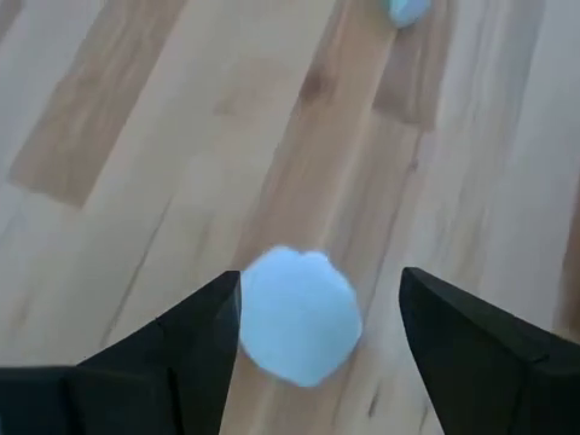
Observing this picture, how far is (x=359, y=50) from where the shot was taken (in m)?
0.247

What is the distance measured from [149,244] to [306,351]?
0.123 m

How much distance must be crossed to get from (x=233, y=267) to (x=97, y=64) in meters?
0.148

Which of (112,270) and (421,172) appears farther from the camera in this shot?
(421,172)

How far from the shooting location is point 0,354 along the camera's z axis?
19.3cm

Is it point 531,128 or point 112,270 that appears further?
point 531,128

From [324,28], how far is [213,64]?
0.244 ft

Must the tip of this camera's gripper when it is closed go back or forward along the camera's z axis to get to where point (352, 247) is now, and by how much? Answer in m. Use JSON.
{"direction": "forward", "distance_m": 0.108}

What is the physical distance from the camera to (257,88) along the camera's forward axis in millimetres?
236

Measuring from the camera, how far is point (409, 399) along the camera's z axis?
0.659 ft

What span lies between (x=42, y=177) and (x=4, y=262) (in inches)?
1.96

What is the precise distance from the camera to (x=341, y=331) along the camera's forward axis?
0.125 m

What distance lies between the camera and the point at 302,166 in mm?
226

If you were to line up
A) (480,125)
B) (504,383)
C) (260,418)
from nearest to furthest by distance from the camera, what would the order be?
1. (504,383)
2. (260,418)
3. (480,125)

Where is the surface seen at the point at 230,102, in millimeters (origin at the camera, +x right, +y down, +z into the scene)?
(-36, -69, 233)

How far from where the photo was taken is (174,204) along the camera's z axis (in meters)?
0.216

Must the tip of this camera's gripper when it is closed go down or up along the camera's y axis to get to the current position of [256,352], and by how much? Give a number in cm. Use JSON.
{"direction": "down", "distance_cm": 2.3}

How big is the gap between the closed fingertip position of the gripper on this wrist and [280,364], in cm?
3.2

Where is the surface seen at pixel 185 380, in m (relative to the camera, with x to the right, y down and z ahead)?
(-0.018, 0.028, 0.067)

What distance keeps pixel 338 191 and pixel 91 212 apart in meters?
0.138

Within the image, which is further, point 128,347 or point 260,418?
point 260,418

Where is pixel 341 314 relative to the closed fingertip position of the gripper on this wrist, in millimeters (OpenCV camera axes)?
(7, 12, 17)

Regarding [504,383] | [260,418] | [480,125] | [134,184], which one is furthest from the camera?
[480,125]

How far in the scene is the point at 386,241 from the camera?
0.219 m

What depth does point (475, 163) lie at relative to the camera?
0.768ft

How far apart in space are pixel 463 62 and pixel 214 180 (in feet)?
0.571

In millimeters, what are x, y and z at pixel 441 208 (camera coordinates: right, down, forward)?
(87, -5, 226)
